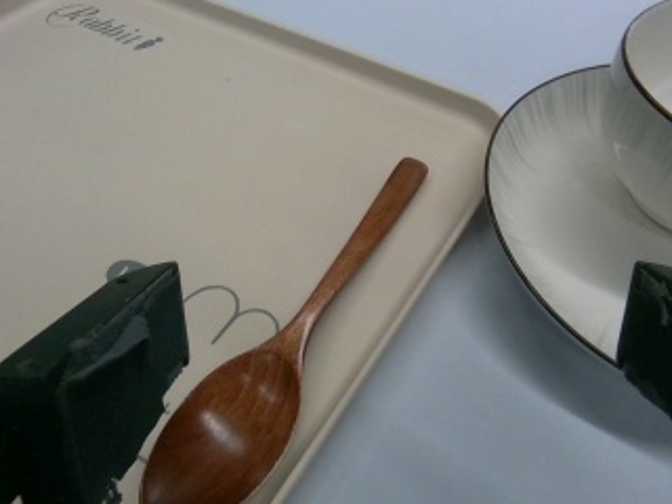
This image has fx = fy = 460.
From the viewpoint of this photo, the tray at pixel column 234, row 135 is 0.262 m away.
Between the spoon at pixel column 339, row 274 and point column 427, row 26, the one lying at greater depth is point column 427, row 26.
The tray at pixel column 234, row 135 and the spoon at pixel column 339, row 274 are 0.115 m apart.
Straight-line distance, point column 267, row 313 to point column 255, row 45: 0.200 m.
